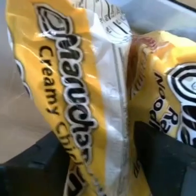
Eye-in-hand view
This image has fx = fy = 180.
To center on the upright yellow Maruchan packet @ x=75, y=98, the arm must translate left.
To face the upright yellow Maruchan packet @ x=75, y=98 head-on, the arm should shift in its camera frame up.
